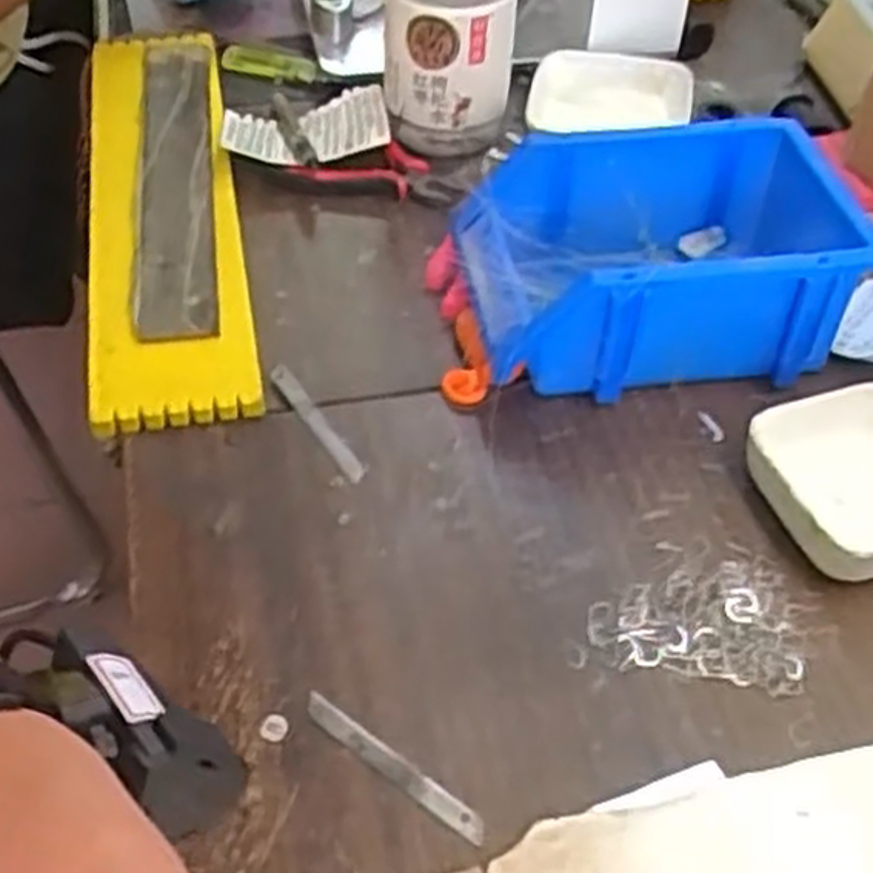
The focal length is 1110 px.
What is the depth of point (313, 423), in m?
0.526
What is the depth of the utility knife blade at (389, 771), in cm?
40.9
